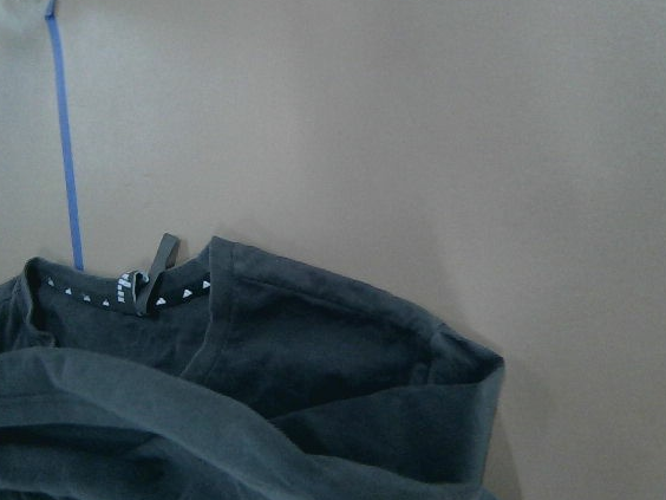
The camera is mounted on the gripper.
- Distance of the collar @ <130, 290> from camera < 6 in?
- no
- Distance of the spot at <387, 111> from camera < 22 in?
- yes
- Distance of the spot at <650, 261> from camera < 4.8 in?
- no
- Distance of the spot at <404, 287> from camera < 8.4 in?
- no
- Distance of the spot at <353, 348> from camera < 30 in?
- yes
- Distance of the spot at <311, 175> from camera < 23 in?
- yes
